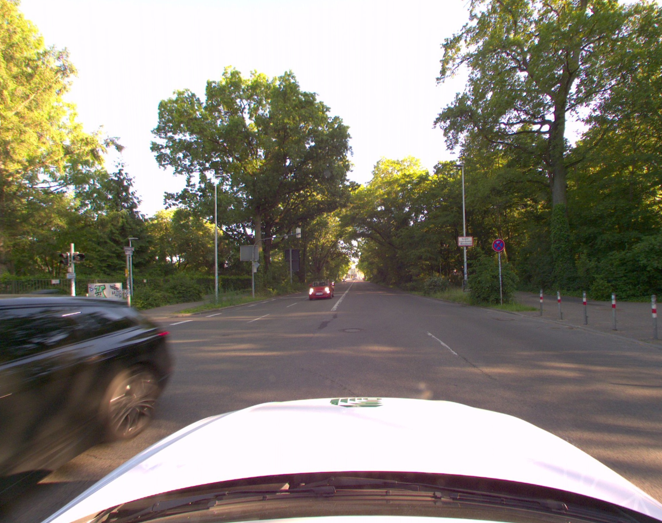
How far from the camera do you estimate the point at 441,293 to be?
23591 millimetres

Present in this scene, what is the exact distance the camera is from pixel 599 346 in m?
6.39

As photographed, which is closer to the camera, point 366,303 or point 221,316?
point 221,316

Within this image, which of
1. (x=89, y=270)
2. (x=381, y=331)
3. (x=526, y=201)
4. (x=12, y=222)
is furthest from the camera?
(x=526, y=201)

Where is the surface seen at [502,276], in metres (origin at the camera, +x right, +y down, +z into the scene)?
(8.40, 0.74, 15.06)

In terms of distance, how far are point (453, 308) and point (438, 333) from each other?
24.3ft

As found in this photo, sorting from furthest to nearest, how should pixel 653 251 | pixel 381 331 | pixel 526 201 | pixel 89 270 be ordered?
pixel 526 201, pixel 89 270, pixel 653 251, pixel 381 331

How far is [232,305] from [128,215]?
1406 cm

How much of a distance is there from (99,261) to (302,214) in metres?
17.6

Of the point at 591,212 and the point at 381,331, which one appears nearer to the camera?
the point at 381,331

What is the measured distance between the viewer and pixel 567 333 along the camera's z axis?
786 cm

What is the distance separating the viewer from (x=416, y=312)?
13.6 meters

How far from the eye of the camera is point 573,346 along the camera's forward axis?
251 inches

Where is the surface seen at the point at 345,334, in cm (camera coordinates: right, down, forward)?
(40, 191, 841)

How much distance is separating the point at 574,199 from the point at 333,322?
2178 centimetres

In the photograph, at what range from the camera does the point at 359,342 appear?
24.3 ft

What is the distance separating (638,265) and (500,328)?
11.8m

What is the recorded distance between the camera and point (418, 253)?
2911cm

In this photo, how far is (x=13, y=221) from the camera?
68.1 feet

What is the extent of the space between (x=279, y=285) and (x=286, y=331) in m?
24.7

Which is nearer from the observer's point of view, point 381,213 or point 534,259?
point 534,259

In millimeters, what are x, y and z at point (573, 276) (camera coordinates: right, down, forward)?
(14863, 918, 18616)

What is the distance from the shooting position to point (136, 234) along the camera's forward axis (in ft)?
92.1
